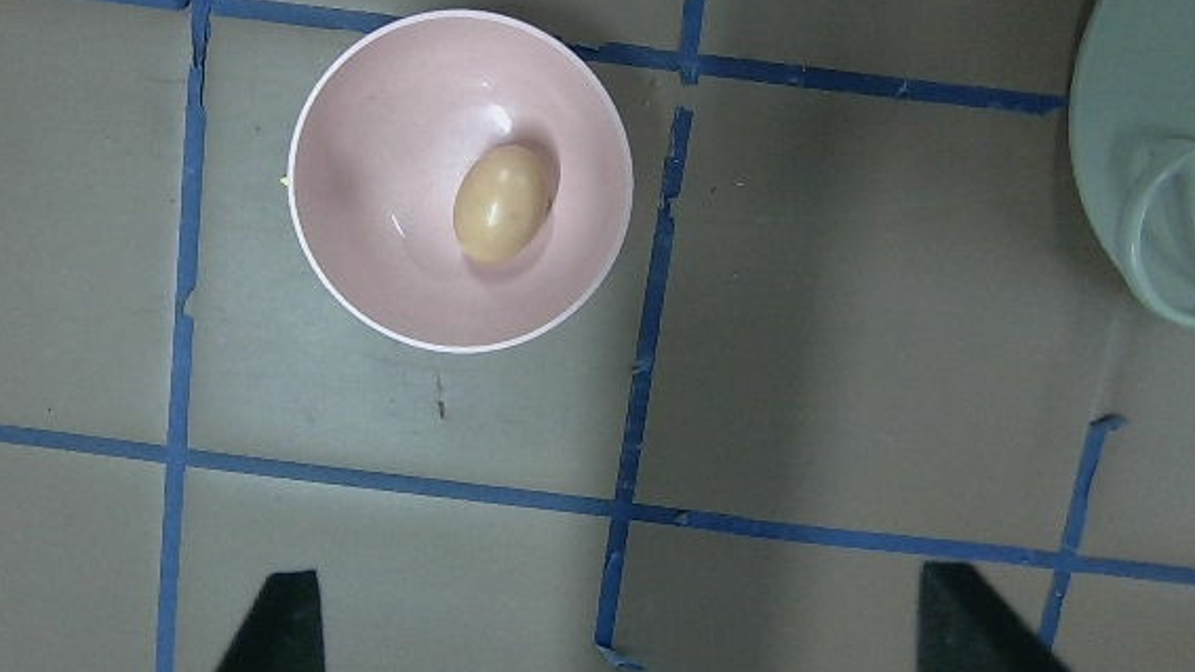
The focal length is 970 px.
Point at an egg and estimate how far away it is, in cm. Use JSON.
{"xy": [504, 196], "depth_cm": 46.2}
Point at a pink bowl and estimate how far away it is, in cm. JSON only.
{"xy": [439, 87], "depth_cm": 47.0}
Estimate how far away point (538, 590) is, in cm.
53.0
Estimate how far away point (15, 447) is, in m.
0.520
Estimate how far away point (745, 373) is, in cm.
50.4
